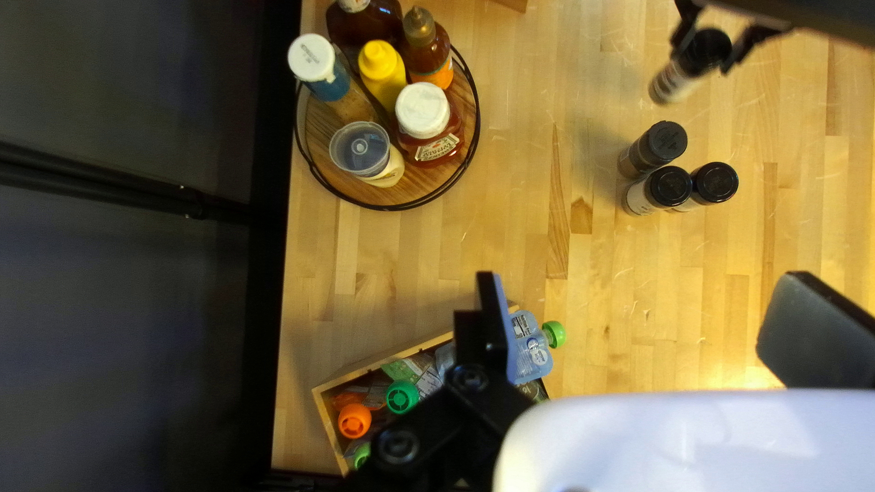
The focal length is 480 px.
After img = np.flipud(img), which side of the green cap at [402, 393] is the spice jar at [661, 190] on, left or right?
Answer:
Right.
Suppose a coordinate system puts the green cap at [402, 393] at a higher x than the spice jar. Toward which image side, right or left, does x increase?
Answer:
Left.
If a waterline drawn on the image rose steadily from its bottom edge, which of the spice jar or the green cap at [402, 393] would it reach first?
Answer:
The green cap.
